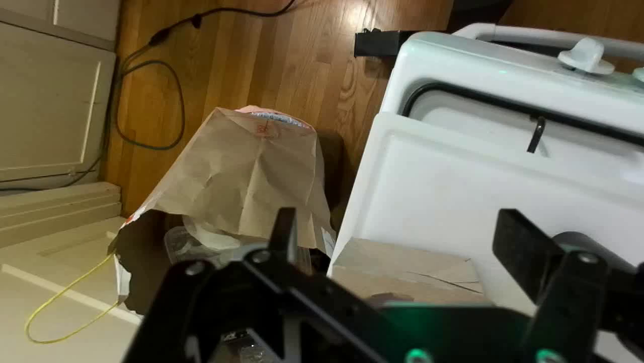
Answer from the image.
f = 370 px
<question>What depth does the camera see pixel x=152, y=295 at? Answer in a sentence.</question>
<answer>In camera coordinates, pixel x=152, y=295 has a depth of 561 millimetres.</answer>
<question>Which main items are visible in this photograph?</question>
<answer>Paper bag, white appliance, cardboard box, cables, cabinets</answer>
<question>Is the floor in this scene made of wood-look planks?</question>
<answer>Yes, it is.</answer>
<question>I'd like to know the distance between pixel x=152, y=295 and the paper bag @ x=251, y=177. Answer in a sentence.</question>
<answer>The real-world distance between pixel x=152, y=295 and the paper bag @ x=251, y=177 is approximately 233 millimetres.</answer>
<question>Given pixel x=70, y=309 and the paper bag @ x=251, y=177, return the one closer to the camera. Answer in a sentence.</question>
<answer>Checking pixel x=70, y=309 against the paper bag @ x=251, y=177, the one with less depth is the paper bag @ x=251, y=177.</answer>
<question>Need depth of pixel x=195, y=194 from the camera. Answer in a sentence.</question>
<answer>The picture puts pixel x=195, y=194 at a depth of 499 millimetres.</answer>
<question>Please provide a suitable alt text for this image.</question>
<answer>A robot gripper is positioned above an open brown paper bag and a white appliance in a room with pale cabinets.</answer>
